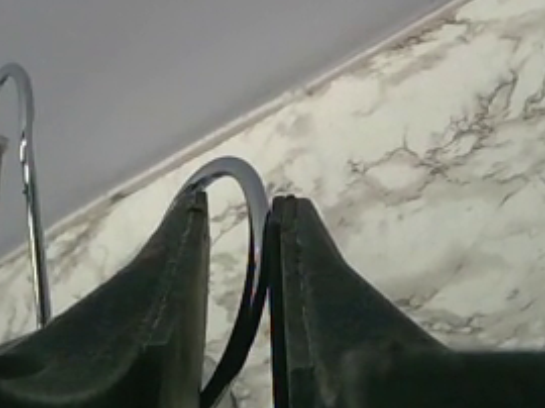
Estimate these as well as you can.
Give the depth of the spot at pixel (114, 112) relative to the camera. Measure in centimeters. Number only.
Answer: 72.4
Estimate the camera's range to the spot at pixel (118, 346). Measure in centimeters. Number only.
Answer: 8.3
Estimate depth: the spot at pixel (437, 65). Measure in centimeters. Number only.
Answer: 57.2
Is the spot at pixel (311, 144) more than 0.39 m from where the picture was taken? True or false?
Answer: True
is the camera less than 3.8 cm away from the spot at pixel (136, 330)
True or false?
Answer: False
